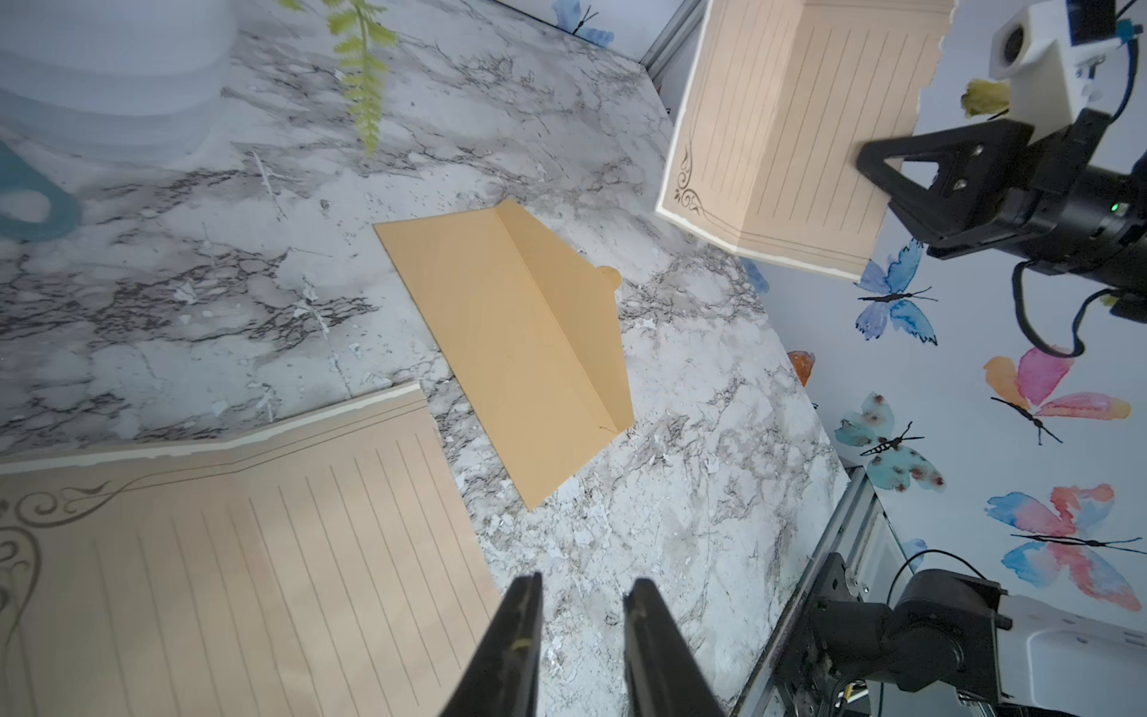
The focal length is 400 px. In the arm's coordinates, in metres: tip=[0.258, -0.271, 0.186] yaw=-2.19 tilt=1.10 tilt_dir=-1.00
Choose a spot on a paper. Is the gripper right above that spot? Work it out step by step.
Paper: at (515, 302)
Going straight down, the gripper lands at: (390, 600)
Offset right in the image ≈ 0.054 m
Offset up in the image ≈ 0.208 m
Image right, in the arm's axes = (cos(yaw), sin(yaw)) = (cos(-2.19), sin(-2.19)) = (-0.580, -0.814)
Image up, in the arm's axes = (-sin(yaw), cos(yaw)) = (0.814, -0.580)
Move = offset right × image right + offset up × image up = 0.054 × (-0.580, -0.814) + 0.208 × (0.814, -0.580) = (0.138, -0.165) m
New position = tip + move = (0.258, -0.271) + (0.138, -0.165) = (0.396, -0.436) m
Length of the move = √(0.138² + (-0.165)²) = 0.215 m
Lined up (within 0.02 m)? 0.215 ≥ 0.02, so no
